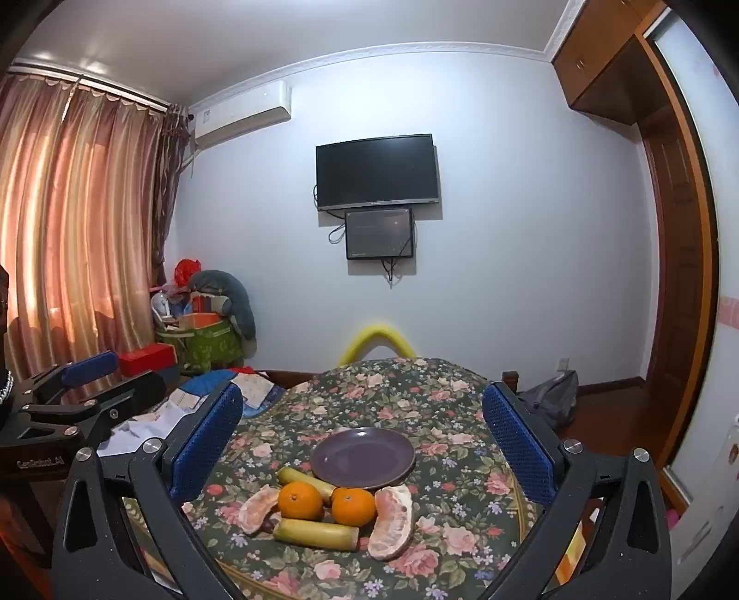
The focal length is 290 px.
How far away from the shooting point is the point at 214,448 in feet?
0.273

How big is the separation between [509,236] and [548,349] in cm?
76.9

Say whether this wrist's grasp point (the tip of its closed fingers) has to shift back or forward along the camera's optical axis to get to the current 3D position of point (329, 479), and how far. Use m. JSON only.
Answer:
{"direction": "forward", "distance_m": 0.295}

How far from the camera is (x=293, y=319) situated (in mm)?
1881

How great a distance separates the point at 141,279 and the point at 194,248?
21.26 inches

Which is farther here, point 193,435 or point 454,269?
point 454,269

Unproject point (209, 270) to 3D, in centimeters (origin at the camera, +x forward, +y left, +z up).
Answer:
(181.0, 106.9, 25.4)

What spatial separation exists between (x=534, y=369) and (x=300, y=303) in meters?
1.610

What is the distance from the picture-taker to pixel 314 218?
175.0 cm

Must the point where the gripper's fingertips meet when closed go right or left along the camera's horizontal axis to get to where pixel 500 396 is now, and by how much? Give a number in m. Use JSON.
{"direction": "right", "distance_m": 0.054}

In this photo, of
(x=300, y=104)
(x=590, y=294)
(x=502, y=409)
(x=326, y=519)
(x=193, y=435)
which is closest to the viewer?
(x=193, y=435)

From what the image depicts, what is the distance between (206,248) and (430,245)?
5.376ft

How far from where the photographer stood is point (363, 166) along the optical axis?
1.555m

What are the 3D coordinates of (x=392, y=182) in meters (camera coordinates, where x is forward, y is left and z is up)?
(1.536, -0.179, 0.712)

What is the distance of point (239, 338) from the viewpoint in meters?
1.946

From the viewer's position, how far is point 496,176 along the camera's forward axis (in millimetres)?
1465

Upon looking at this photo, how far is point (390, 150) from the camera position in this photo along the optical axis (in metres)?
1.506

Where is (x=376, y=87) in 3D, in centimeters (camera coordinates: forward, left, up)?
(151.1, -10.0, 147.1)

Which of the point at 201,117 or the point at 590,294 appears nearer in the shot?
the point at 590,294

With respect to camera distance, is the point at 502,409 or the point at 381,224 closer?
the point at 502,409

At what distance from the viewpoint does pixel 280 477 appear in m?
0.414

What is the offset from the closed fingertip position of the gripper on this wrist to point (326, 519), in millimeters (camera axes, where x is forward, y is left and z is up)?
(209, 52, -280)

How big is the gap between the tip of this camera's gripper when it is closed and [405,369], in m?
0.798

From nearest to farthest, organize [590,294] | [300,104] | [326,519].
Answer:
[326,519] < [590,294] < [300,104]

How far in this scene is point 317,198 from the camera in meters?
1.648

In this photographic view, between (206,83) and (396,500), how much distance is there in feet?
8.816

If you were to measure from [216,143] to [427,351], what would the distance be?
7.339 ft
